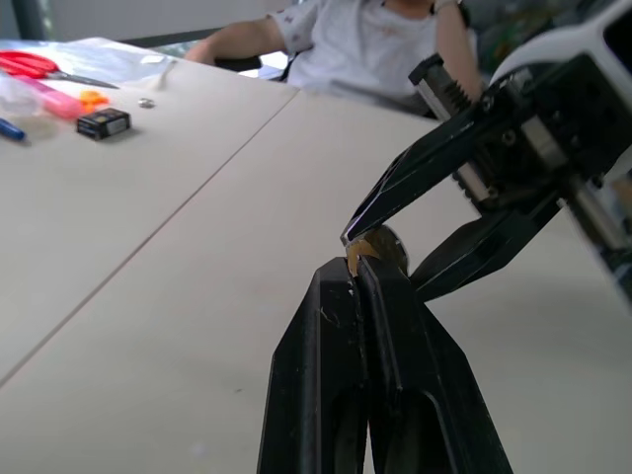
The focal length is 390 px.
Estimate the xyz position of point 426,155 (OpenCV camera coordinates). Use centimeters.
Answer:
(3.3, -2.6, 11.8)

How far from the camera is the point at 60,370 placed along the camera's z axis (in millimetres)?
197

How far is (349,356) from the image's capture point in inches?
2.44

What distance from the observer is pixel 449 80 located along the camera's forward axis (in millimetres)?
139

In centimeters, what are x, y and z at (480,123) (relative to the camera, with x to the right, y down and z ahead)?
(5.4, -3.8, 12.7)

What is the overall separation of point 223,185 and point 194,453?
9.58 inches

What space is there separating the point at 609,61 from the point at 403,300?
0.112 metres

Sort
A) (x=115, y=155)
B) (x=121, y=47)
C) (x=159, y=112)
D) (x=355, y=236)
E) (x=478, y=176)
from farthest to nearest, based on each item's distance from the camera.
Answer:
(x=121, y=47), (x=159, y=112), (x=115, y=155), (x=478, y=176), (x=355, y=236)

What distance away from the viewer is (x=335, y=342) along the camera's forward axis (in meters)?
0.064

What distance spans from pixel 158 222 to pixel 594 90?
0.282 metres

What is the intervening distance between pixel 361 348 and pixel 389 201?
0.058 meters

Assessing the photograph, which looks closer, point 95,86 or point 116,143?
point 116,143

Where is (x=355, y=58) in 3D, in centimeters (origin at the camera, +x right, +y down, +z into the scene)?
(9.2, -42.6, 90.9)

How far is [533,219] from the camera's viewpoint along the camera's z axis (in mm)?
133

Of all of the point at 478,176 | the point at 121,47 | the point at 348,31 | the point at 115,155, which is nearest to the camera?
the point at 478,176

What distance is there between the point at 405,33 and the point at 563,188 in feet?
3.040

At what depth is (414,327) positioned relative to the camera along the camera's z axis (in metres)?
0.067

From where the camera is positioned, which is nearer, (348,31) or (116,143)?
(116,143)

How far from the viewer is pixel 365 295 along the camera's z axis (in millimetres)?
77

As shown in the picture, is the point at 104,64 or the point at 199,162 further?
the point at 104,64

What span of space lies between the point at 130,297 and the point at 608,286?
13.94 inches

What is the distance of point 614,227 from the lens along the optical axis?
119mm

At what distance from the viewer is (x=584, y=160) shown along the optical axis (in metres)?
0.127
